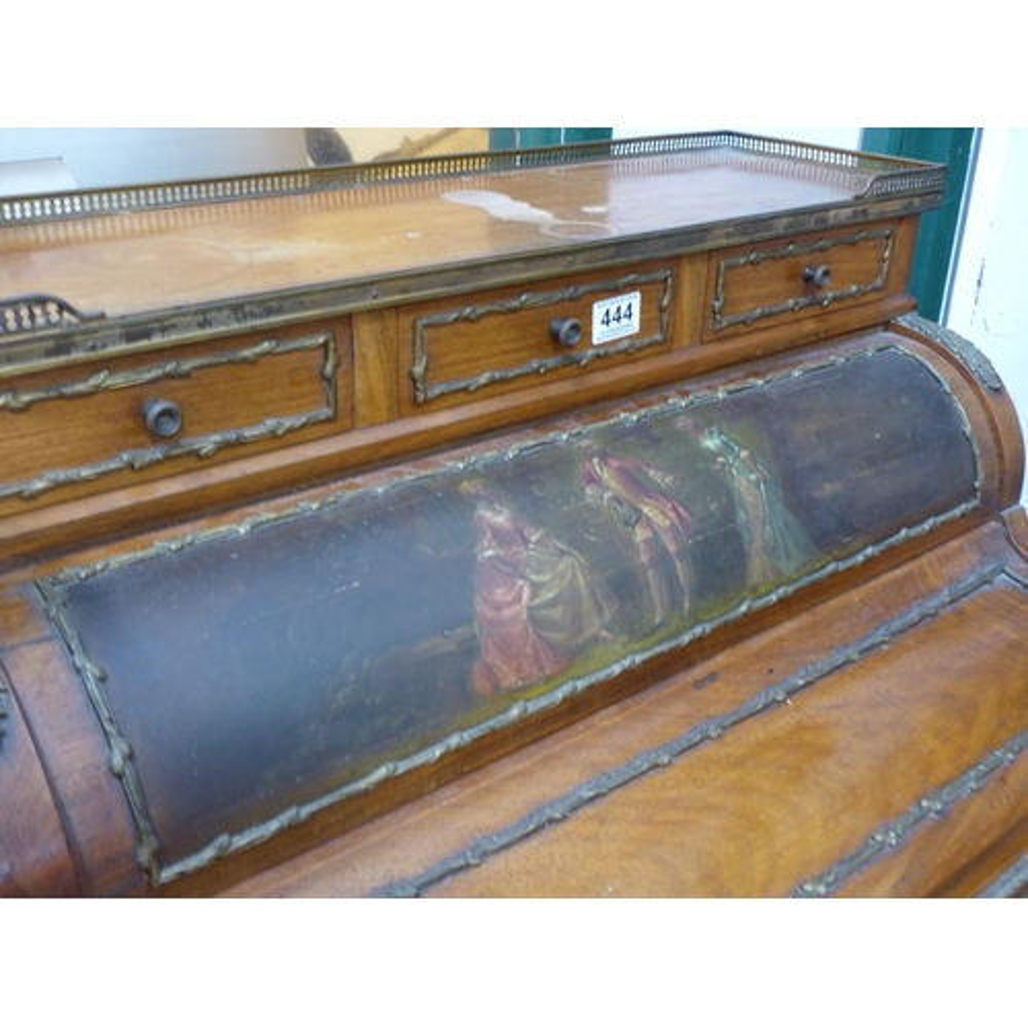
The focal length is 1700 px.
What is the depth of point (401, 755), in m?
1.06
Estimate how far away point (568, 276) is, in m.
1.17
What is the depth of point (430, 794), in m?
1.09
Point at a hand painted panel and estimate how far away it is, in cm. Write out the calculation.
Location: (484, 591)
Opposite edges: (105, 722), (961, 410)
Size in pixels = sqrt((961 - 105)**2 + (722 - 410)**2) = 911 px
Real size ~ 59.2 cm
Depth = focal length * real size / size in pixels = 1700 * 59.2 / 911 = 110.5 cm
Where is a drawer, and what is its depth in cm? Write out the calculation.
Location: (533, 334)
Opposite edges: (399, 366), (675, 301)
Size in pixels = sqrt((675 - 399)**2 + (366 - 301)**2) = 284 px
Real size ~ 19.6 cm
Depth = focal length * real size / size in pixels = 1700 * 19.6 / 284 = 117.3 cm
